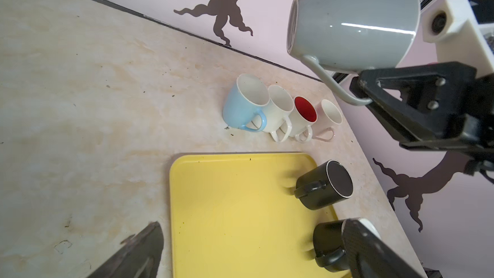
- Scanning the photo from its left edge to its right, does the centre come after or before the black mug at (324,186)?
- before
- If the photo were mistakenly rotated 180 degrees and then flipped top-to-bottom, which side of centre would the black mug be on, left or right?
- left
